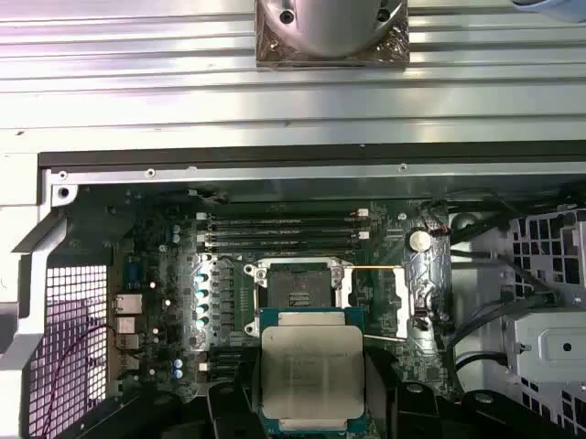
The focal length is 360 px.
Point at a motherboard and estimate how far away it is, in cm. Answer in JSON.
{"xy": [206, 264], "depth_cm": 34.3}
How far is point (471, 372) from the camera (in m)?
0.344
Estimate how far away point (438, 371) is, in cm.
33.2
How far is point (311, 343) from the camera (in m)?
0.154
